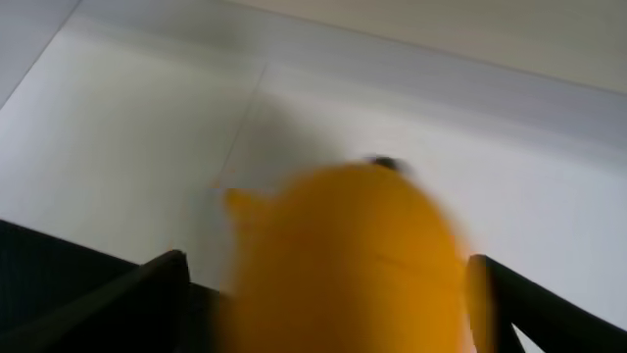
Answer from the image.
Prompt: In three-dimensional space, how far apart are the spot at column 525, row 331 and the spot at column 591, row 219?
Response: 6.5 inches

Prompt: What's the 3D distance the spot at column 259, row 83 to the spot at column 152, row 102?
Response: 2.9 inches

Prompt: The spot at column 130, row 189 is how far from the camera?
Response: 7.5 inches

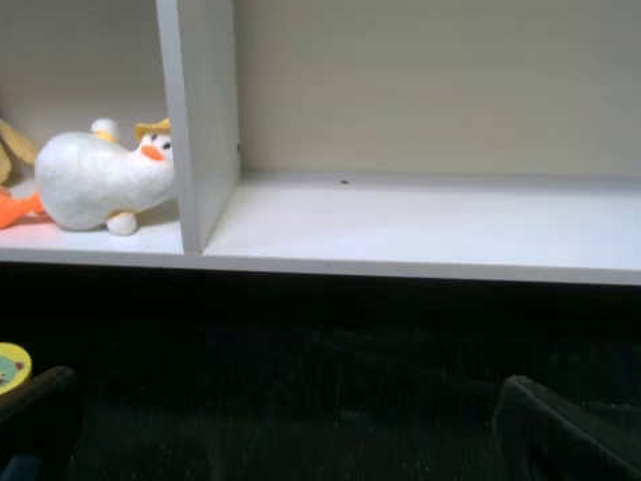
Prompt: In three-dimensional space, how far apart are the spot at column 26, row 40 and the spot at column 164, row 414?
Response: 14.1 inches

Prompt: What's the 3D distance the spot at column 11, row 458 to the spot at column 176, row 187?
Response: 9.5 inches

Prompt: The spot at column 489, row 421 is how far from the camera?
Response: 12.0 inches

